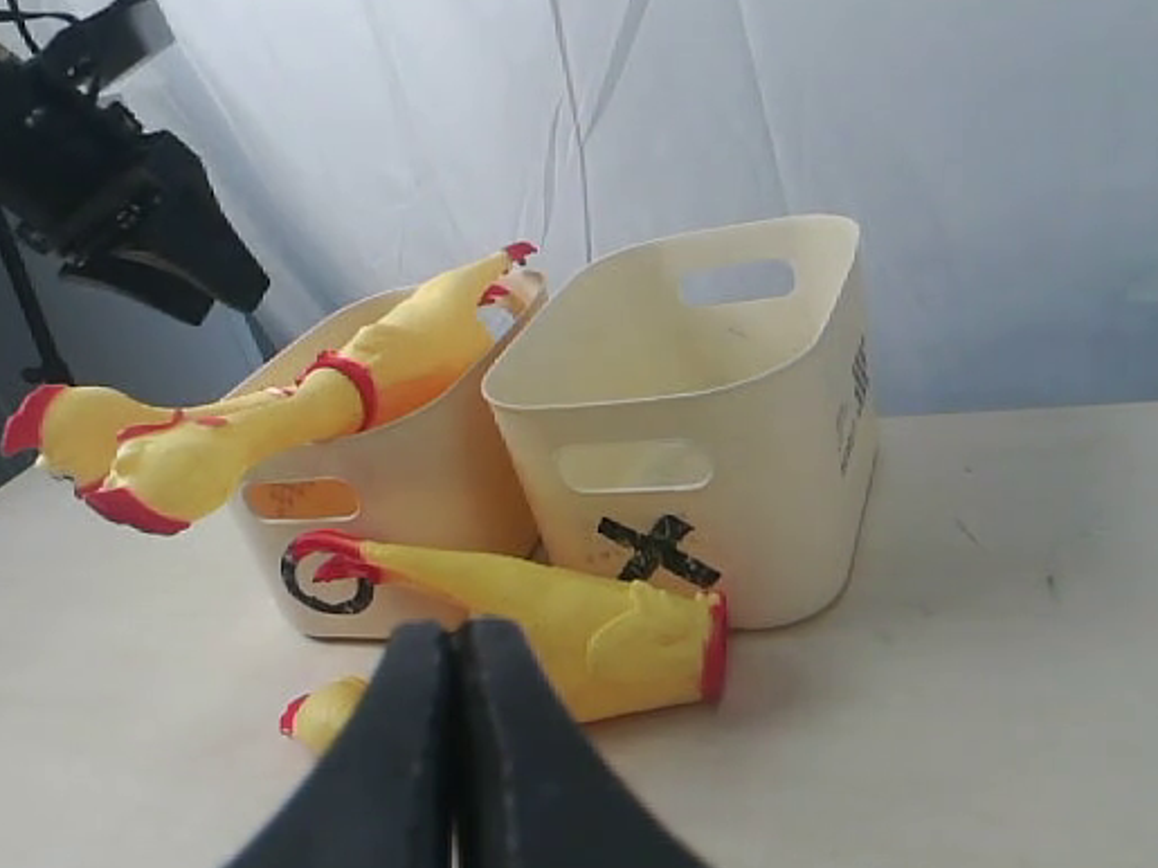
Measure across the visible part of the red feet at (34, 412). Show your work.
Physical size ≈ 3.9 cm
Opposite edges: (12, 456), (48, 386)
Size in the image = √((48 − 12)² + (456 − 386)²) = 79 px
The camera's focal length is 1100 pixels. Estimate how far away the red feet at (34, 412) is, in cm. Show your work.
Distance = focal length × physical size / size in the image = 1100 × 3.9 / 79 = 54.3 cm
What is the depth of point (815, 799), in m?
0.456
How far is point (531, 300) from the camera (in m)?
0.761
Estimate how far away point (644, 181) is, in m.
0.865
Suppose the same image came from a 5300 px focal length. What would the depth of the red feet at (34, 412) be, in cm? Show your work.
Distance = focal length × physical size / size in the image = 5300 × 3.9 / 79 = 261.6 cm
